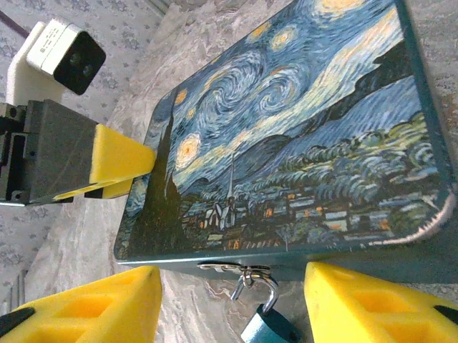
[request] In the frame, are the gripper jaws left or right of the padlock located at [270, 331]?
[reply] Left
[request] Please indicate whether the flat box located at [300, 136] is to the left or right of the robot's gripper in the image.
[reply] Right
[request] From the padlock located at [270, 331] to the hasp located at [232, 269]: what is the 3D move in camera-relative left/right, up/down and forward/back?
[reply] Left 1.8 centimetres, then up 3.4 centimetres, then back 1.3 centimetres
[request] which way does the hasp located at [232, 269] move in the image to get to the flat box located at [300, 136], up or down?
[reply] Up
